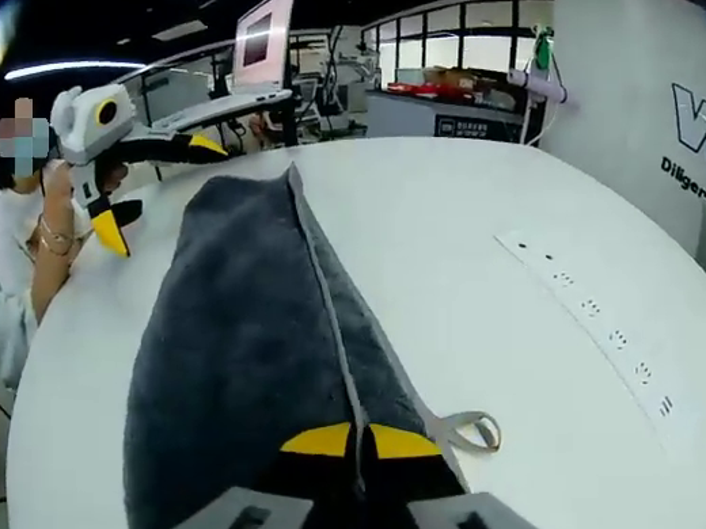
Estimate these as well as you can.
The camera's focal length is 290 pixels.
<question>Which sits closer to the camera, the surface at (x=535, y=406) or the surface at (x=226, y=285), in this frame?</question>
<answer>the surface at (x=535, y=406)</answer>
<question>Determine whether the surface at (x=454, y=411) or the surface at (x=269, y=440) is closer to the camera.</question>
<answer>the surface at (x=269, y=440)</answer>
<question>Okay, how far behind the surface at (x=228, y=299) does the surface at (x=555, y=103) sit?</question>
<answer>142 cm</answer>
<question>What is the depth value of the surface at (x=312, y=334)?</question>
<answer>17 cm</answer>
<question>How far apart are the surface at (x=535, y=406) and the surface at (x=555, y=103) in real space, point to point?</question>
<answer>257 cm</answer>
